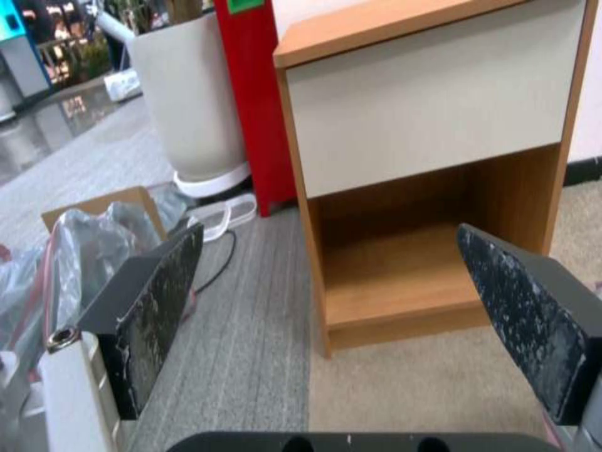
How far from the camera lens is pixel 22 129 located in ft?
12.21

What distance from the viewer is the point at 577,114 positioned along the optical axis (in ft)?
2.43

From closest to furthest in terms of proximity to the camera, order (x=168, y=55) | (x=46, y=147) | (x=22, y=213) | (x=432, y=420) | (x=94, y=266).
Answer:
(x=432, y=420) → (x=94, y=266) → (x=168, y=55) → (x=22, y=213) → (x=46, y=147)

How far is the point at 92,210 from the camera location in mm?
833

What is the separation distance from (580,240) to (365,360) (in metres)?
0.54

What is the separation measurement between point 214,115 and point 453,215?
763 mm

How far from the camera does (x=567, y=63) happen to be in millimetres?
378

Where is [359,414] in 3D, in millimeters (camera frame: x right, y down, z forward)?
(102, 242, 522)

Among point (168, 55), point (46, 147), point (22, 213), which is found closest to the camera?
point (168, 55)

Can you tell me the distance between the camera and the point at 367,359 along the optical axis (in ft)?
1.93

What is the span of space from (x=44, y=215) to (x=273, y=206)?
2.203 feet

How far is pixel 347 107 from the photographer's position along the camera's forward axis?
413mm

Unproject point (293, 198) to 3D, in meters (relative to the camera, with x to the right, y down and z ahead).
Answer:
(-0.023, -0.071, 1.093)

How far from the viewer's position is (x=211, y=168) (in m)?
1.11

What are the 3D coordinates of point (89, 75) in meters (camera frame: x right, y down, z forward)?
(-3.264, -1.736, 4.707)

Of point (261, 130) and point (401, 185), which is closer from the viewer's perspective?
point (401, 185)

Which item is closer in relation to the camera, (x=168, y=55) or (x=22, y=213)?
(x=168, y=55)

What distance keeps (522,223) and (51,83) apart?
5.79 meters

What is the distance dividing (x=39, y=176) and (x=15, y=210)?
18.57 inches

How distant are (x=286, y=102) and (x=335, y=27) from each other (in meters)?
0.12

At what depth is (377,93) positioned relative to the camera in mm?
404

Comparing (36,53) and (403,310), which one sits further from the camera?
(36,53)

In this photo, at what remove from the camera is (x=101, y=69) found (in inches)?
186.13
